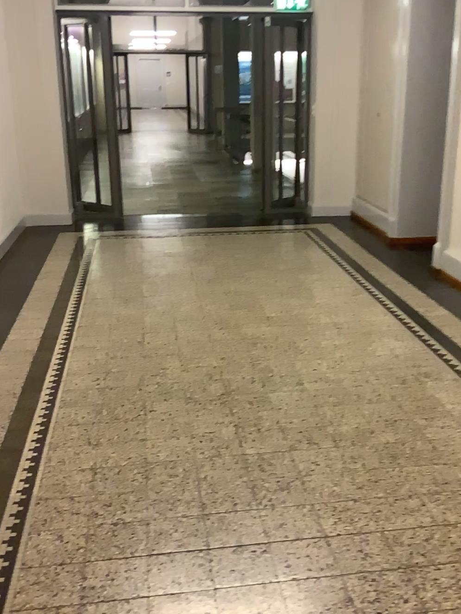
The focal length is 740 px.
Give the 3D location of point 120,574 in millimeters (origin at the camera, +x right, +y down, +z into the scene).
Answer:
(-343, 836, 2338)

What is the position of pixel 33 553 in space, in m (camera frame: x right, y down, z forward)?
(-0.64, 0.81, 2.46)

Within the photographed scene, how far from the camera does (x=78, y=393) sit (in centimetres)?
367

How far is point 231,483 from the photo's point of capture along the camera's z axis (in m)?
2.85

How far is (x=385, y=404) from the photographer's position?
352 centimetres

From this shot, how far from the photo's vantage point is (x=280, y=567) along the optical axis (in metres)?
2.36

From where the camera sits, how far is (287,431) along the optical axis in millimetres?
3258

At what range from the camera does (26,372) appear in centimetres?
392

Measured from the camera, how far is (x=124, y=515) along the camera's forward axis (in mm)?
2649

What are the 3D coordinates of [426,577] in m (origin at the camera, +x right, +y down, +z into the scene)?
(0.61, 0.84, 2.29)

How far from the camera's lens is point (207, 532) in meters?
2.54

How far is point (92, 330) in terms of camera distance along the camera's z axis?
4.52 metres

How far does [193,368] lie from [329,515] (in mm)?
1479
